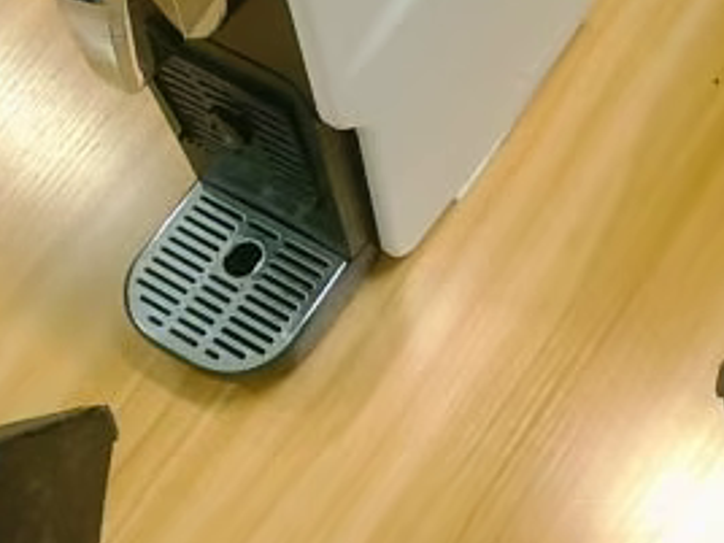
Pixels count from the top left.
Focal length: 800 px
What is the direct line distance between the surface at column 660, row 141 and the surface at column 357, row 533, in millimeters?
236

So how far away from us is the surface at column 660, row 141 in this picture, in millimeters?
400

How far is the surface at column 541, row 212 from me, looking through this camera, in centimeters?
38.9

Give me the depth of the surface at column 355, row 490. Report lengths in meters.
0.332

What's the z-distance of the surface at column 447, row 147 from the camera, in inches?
14.2

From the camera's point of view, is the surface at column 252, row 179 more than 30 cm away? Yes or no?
Yes

